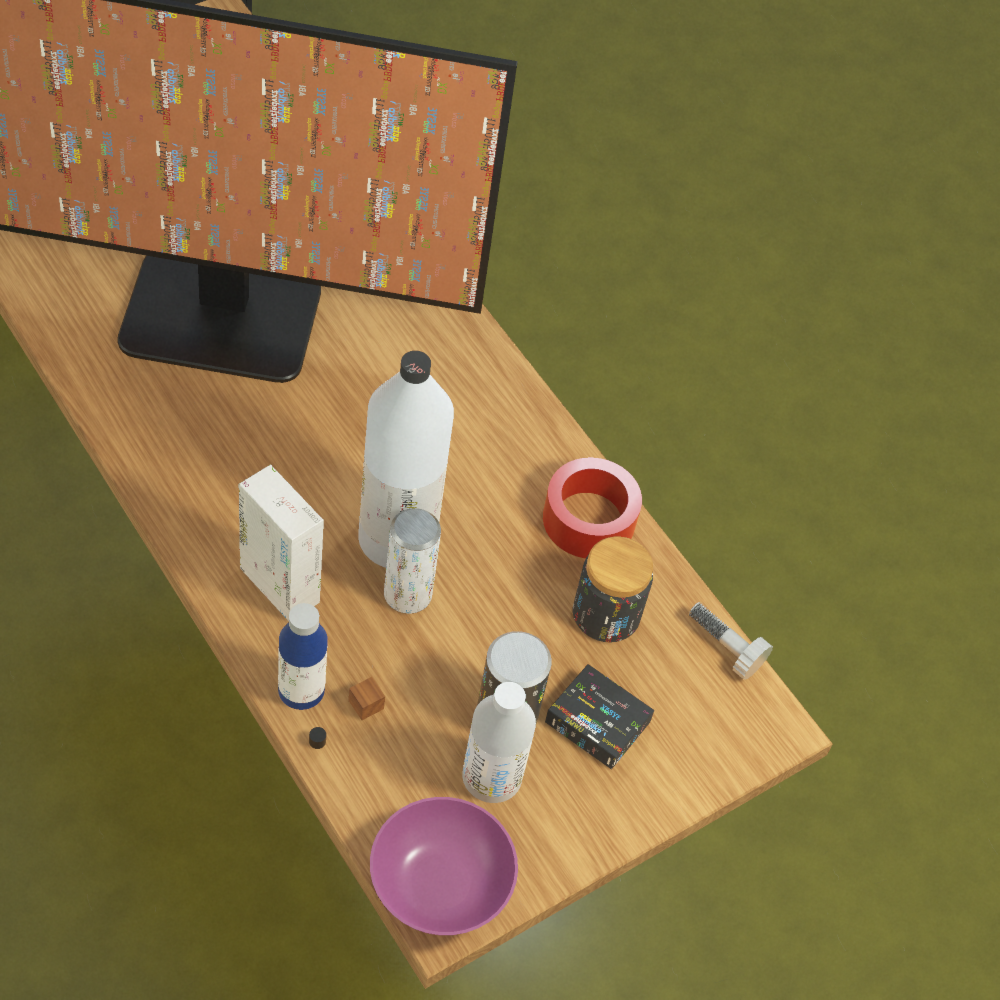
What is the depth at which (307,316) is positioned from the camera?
2291 millimetres

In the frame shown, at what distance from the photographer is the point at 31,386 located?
10.335 ft

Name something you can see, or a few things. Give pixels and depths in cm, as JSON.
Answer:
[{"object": "box", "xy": [280, 541], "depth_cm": 195.1}, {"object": "monitor", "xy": [249, 167], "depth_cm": 207.0}]

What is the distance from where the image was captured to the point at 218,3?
2.60 m

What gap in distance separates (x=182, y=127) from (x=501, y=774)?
0.77m

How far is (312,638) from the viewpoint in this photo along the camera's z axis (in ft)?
6.24

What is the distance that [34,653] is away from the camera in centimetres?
286.7

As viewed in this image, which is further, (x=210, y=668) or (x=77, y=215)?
(x=210, y=668)

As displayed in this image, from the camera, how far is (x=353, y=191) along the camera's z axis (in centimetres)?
207.8

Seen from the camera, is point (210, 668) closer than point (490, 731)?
No

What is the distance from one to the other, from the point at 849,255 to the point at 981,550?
660 millimetres

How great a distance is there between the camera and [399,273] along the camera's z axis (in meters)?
2.17

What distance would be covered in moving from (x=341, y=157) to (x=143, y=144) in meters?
0.22

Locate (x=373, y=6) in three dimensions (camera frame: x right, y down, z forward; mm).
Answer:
(-250, -977, 3768)

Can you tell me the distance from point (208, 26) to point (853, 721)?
1.56 meters

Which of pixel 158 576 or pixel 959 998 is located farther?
pixel 158 576

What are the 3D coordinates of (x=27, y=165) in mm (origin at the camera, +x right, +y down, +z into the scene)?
(-525, -372, 2116)

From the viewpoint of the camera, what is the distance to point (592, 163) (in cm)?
358.1
